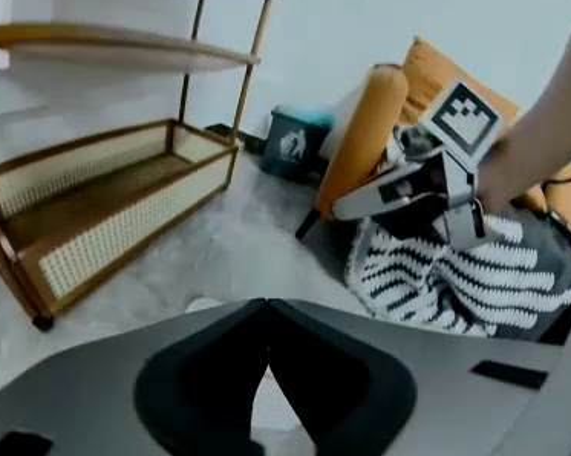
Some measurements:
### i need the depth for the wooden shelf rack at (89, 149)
About 473 millimeters.

